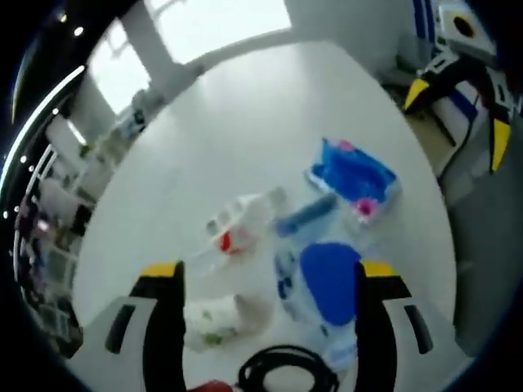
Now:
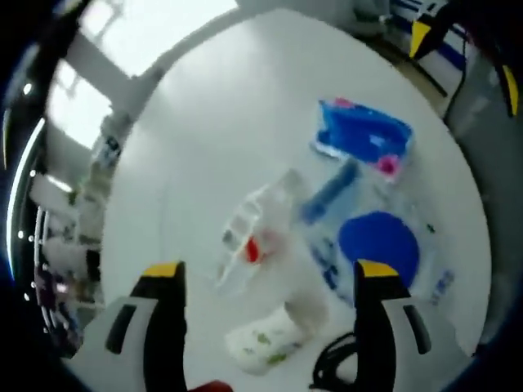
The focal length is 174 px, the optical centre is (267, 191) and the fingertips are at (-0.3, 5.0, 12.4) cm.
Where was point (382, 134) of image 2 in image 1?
[368, 179]
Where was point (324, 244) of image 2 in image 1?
[288, 257]
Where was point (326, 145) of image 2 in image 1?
[317, 177]
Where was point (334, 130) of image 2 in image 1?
[329, 166]
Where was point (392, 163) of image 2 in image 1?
[370, 206]
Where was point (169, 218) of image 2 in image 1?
[168, 198]
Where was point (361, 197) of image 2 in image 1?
[332, 227]
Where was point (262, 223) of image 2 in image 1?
[239, 223]
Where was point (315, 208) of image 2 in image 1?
[289, 225]
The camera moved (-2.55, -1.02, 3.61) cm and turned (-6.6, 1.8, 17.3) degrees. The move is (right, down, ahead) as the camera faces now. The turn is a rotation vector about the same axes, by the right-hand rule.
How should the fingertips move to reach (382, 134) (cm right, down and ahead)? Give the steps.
Same point in image 1: (368, 179)
Lens distortion: too large to triangulate
Depth by eye ≈ 16.9 cm
Right of the camera ≈ 13.8 cm
Down from the camera ≈ -6.9 cm
From the fingertips = (right, down, depth) - fingertips = (13.8, -6.9, 16.9) - (-0.3, 5.0, 12.4) = (14.1, -11.9, 4.5) cm
If I closed now, would that point be between the fingertips? no
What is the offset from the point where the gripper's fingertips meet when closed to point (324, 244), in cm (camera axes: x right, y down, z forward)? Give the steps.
Same point in image 1: (288, 257)
Lens distortion: too large to triangulate
Depth by eye ≈ 18.0 cm
Right of the camera ≈ 6.3 cm
Down from the camera ≈ 5.9 cm
From the fingertips = (right, down, depth) - fingertips = (6.3, 5.9, 18.0) - (-0.3, 5.0, 12.4) = (6.6, 0.9, 5.6) cm
If I closed now, would that point be between the fingertips? no
